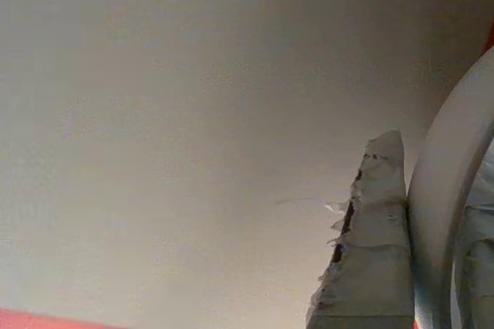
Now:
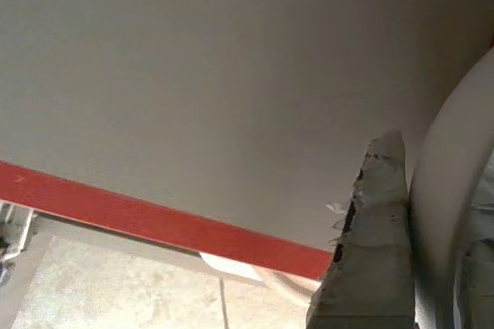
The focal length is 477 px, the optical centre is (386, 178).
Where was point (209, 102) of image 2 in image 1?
[163, 218]
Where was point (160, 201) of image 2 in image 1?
[112, 322]
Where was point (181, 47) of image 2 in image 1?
[127, 163]
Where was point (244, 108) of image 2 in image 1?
[202, 222]
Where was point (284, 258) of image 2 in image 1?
out of view
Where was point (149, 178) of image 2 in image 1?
[100, 301]
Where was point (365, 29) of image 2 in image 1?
[336, 126]
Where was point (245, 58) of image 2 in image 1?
[201, 168]
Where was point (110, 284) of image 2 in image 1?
hidden
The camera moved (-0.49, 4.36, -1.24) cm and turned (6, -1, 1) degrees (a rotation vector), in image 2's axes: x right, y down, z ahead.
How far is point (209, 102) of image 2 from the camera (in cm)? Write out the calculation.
Match in image 1: (163, 218)
Lens distortion: small
Without the rotation = (163, 218) rotated by (-6, 1, -1) degrees = (171, 272)
Shift in y = 272 - 102 = 170 px
Pixels from centre = 272 - 178 = 94 px
Depth = (focal length * move down - pixels from centre * move ahead) / shift = (477 * 4.36 - 94 * (-1.24)) / 170 = (2079.72 - (-116.56)) / 170 = 2196.28 / 170 = 12.9 cm
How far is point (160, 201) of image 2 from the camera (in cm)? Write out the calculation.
Match in image 1: (112, 322)
Lens distortion: small
Without the rotation = (112, 322) rotated by (-6, 1, -1) degrees = (116, 382)
Shift in y = 382 - 201 = 181 px
Pixels from centre = 382 - 178 = 204 px
Depth = (focal length * move down - pixels from centre * move ahead) / shift = (477 * 4.36 - 204 * (-1.24)) / 181 = (2079.72 - (-252.96)) / 181 = 2332.68 / 181 = 12.9 cm
